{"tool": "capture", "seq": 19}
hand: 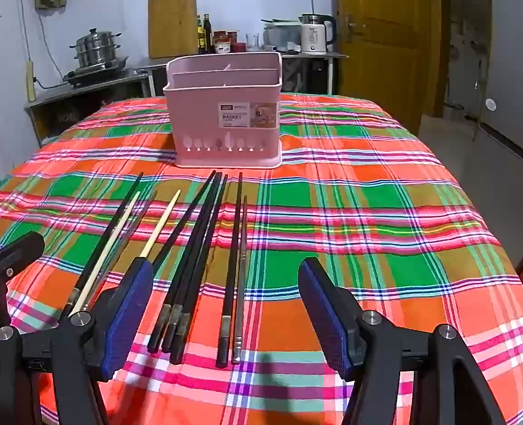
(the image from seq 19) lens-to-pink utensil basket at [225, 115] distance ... 12.7 inches.
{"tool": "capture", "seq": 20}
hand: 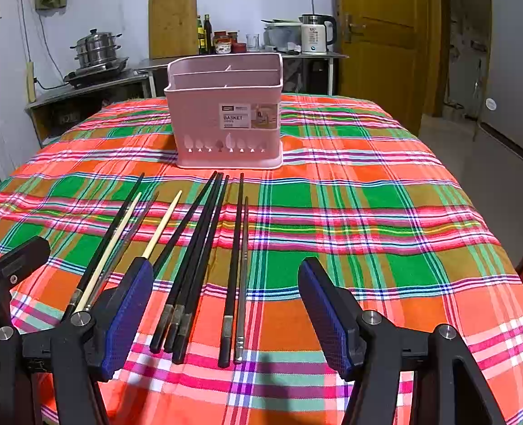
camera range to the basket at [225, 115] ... 12.8 inches.
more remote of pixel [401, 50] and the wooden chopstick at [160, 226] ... Pixel [401, 50].
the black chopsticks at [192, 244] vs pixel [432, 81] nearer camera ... The black chopsticks at [192, 244].
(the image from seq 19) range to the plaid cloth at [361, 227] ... 10.5 inches.
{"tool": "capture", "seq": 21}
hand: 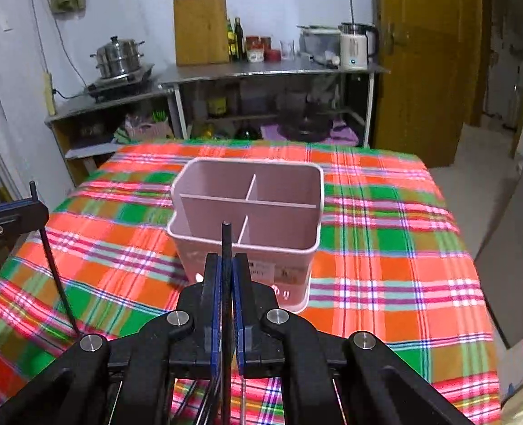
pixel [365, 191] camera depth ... 18.3 inches.
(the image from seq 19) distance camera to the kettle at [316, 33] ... 50.2 inches.
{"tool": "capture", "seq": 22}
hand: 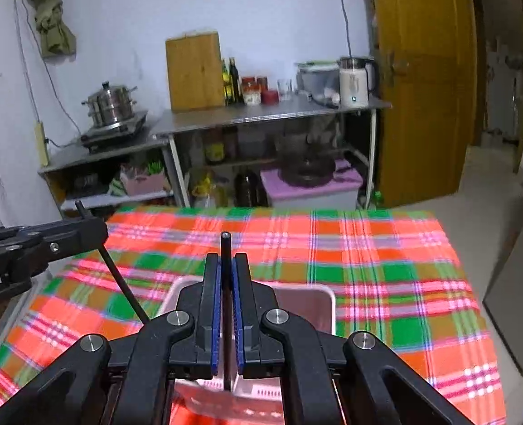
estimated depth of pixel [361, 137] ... 60.0 inches.
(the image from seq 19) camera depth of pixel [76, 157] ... 15.4 inches.
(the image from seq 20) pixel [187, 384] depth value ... 5.9 inches.
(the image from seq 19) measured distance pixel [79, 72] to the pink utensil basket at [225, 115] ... 52.4 inches.
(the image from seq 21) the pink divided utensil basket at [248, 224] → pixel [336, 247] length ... 6.1 inches.
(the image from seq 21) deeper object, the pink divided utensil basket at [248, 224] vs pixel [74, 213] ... Pixel [74, 213].
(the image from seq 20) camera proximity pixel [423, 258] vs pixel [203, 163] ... Pixel [423, 258].
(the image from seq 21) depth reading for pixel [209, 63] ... 56.9 inches.
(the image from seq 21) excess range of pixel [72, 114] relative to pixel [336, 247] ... 29.2 inches.
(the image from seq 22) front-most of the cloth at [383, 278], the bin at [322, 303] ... The bin.
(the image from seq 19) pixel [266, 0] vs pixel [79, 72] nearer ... Pixel [79, 72].
